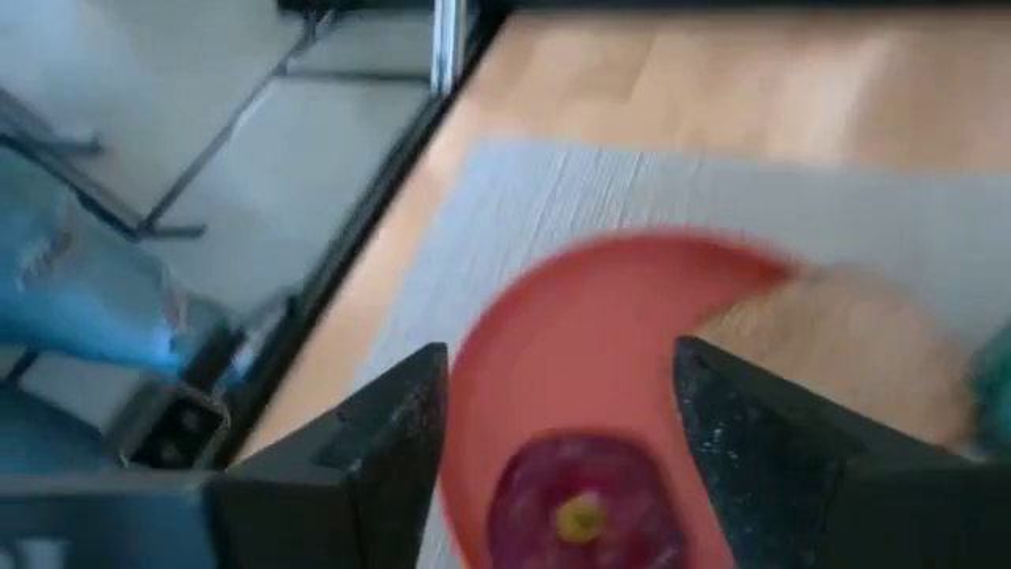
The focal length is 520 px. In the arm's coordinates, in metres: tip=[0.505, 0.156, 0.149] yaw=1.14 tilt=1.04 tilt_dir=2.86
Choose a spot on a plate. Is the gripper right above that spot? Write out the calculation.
Plate: pixel (615, 342)
Spot straight below the gripper: (591, 470)
Gap right in the picture ≈ 0.013 m
Gap up in the picture ≈ 0.083 m
Picture right, in the arm's axes = (cos(yaw), sin(yaw)) = (cos(1.14), sin(1.14)) = (0.418, 0.909)
Picture up, in the arm's axes = (-sin(yaw), cos(yaw)) = (-0.909, 0.418)
Move = gap right × picture right + gap up × picture up = 0.013 × (0.418, 0.909) + 0.083 × (-0.909, 0.418) = (-0.070, 0.047) m
Goal = tip + move = (0.505, 0.156) + (-0.070, 0.047) = (0.435, 0.203) m
Distance to move = √((-0.070)² + 0.047²) = 0.084 m
Lined up (within 0.02 m)? 0.084 ≥ 0.02, so no
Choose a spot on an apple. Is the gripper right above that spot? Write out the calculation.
Apple: pixel (577, 504)
Spot straight below the gripper: (591, 470)
Gap right in the picture ≈ -0.006 m
Gap up in the picture ≈ -0.009 m
Picture right, in the arm's axes = (cos(yaw), sin(yaw)) = (cos(1.14), sin(1.14)) = (0.418, 0.909)
Picture up, in the arm's axes = (-sin(yaw), cos(yaw)) = (-0.909, 0.418)
Move = gap right × picture right + gap up × picture up = -0.006 × (0.418, 0.909) + (-0.009) × (-0.909, 0.418) = (0.006, -0.009) m
Goal = tip + move = (0.505, 0.156) + (0.006, -0.009) = (0.511, 0.147) m
Distance to move = √(0.006² + (-0.009)²) = 0.011 m
Lined up (within 0.02 m)? 0.011 < 0.02, so yes
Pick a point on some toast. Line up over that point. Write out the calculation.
Toast: pixel (844, 342)
Spot straight below the gripper: (591, 470)
Gap right in the picture ≈ 0.102 m
Gap up in the picture ≈ 0.053 m
Picture right, in the arm's axes = (cos(yaw), sin(yaw)) = (cos(1.14), sin(1.14)) = (0.418, 0.909)
Picture up, in the arm's axes = (-sin(yaw), cos(yaw)) = (-0.909, 0.418)
Move = gap right × picture right + gap up × picture up = 0.102 × (0.418, 0.909) + 0.053 × (-0.909, 0.418) = (-0.006, 0.115) m
Goal = tip + move = (0.505, 0.156) + (-0.006, 0.115) = (0.499, 0.271) m
Distance to move = √((-0.006)² + 0.115²) = 0.115 m
Lined up before the move (within 0.02 m)? 0.115 ≥ 0.02, so no
